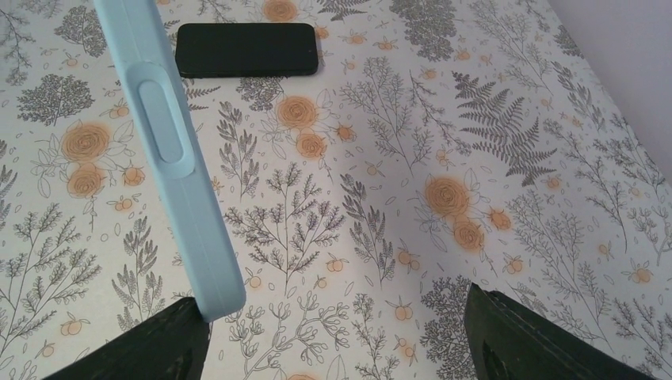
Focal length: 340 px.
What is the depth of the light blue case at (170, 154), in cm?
7.2
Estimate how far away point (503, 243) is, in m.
0.322
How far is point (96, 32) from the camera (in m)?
0.356
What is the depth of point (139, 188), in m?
0.297
